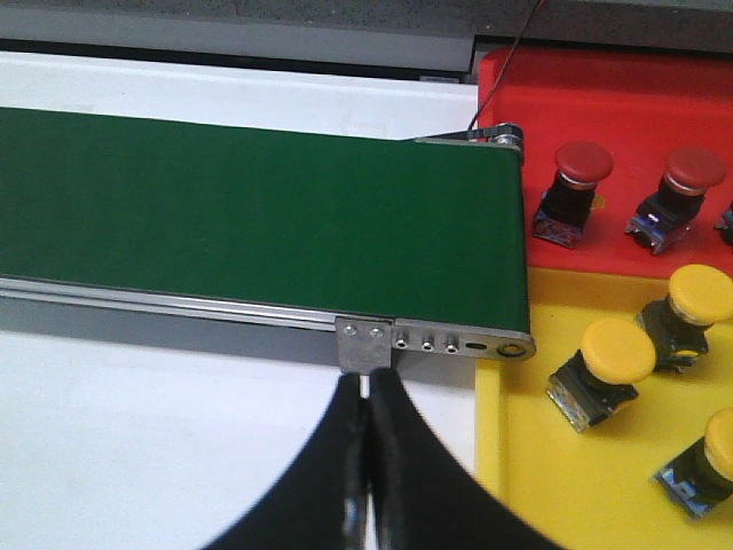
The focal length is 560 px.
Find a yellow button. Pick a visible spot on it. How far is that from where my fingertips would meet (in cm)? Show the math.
Where the fingertips would meet: pixel (373, 415), depth ≈ 11.7 cm
Yellow button: pixel (616, 350), depth ≈ 29.4 cm
Ahead = object depth - fingertip depth = 29.4 - 11.7 = 17.7 cm
Right of the fingertips ≈ 12.8 cm
Down from the fingertips ≈ 1.4 cm
Distance = √(ahead² + right² + down²) = √(17.7² + 12.8² + 1.4²) = 21.9 cm
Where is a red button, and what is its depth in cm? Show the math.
Position in the image: (584, 160)
Edge pixels: (556, 162), (612, 162)
Size in pixels = 612 - 556 = 56 px
Actual size ≈ 3.6 cm
Distance = focal length · actual size / size in pixels = 560 · 3.6 / 56 = 36.0 cm
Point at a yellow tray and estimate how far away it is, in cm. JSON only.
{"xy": [584, 487], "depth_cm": 32.5}
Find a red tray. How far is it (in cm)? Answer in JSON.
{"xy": [643, 105], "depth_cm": 52.4}
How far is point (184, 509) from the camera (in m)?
0.326
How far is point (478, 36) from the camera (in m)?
0.513
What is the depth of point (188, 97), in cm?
55.2
